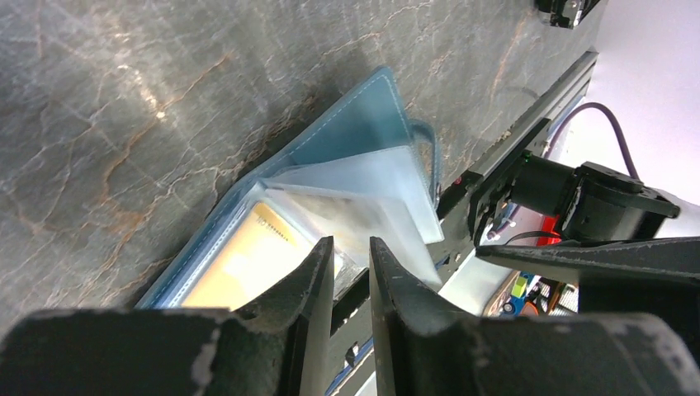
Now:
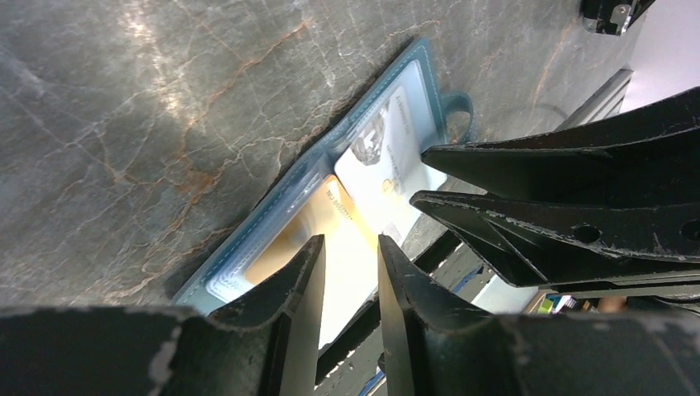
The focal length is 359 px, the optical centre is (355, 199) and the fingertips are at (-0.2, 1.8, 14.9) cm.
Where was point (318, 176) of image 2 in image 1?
[245, 206]
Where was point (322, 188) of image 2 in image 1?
[251, 216]
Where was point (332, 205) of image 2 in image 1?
[264, 230]
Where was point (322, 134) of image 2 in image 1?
[259, 159]
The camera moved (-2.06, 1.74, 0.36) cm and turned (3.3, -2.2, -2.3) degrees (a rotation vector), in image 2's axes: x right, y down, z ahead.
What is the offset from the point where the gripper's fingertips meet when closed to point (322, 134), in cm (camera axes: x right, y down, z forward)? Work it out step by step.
Same point in image 1: (259, 159)
Lens distortion: small
With the camera's turn undone = (259, 159) rotated by (-3.3, 2.2, 2.3) degrees = (275, 177)
Parallax in x = 275 − 322 = -47 px
Pixels from centre = 275 − 355 = -80 px
Depth = (focal length × move right − pixels from centre × move ahead) ÷ parallax = (359 × (-2.06) − (-80) × 0.36) ÷ (-47) = (-739.54 − (-28.8)) ÷ (-47) = -710.74 ÷ (-47) = 15.1 cm
Right of the camera = (x − centre x) × depth ÷ focal length = (322 − 355) × 15.1 ÷ 359 = -1.4 cm
Down from the camera = (y − centre y) × depth ÷ focal length = (134 − 199) × 15.1 ÷ 359 = -2.7 cm
From the fingertips = (right, down, depth) − fingertips = (-1.4, -2.7, 15.1) − (-0.2, 1.8, 14.9) = (-1.2, -4.5, 0.2) cm
Between the fingers? no
